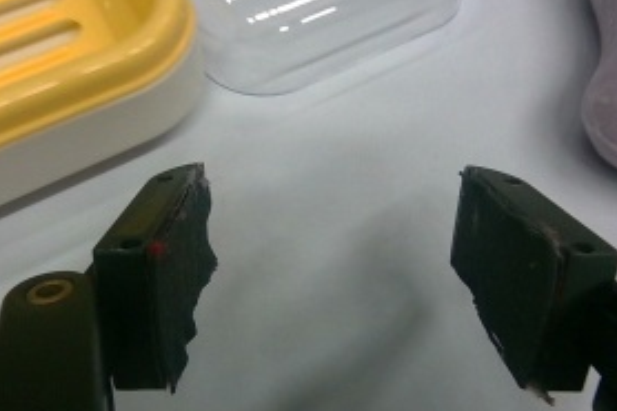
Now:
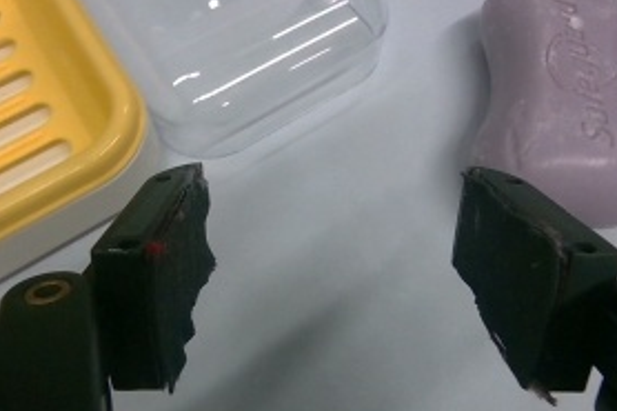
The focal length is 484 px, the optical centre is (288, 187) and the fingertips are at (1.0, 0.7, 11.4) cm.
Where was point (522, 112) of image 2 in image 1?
out of view
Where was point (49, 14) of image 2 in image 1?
out of view
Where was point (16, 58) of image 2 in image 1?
out of view
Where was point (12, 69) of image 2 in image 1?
out of view
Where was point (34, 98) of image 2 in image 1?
[62, 14]
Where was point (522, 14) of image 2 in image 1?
out of view
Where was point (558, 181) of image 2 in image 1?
out of view
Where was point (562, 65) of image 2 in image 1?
out of view
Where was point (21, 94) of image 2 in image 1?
[47, 8]
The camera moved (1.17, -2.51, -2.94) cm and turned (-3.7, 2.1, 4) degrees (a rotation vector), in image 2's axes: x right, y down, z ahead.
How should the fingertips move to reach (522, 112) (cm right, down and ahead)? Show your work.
Match in image 1: out of view, so can't triangulate
Estimated depth ≈ 14.4 cm
Right of the camera = (x - centre x) × depth / focal length = (522 - 288) × 14.4 / 484 = 7.0 cm
Down from the camera = (y - centre y) × depth / focal length = (112 - 187) × 14.4 / 484 = -2.2 cm
From the fingertips = (right, down, depth) - fingertips = (7.0, -2.2, 14.4) - (1.0, 0.7, 11.4) = (6.0, -2.9, 3.0) cm
Is that point where the fingertips would close? no
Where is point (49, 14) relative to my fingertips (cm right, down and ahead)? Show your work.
Match in image 1: out of view, so can't triangulate
Estimated depth ≈ 16.5 cm
Right of the camera = (x - centre x) × depth / focal length = (49 - 288) × 16.5 / 484 = -8.1 cm
Down from the camera = (y - centre y) × depth / focal length = (14 - 187) × 16.5 / 484 = -5.9 cm
From the fingertips = (right, down, depth) - fingertips = (-8.1, -5.9, 16.5) - (1.0, 0.7, 11.4) = (-9.1, -6.6, 5.1) cm
Is that point where the fingertips would close? no
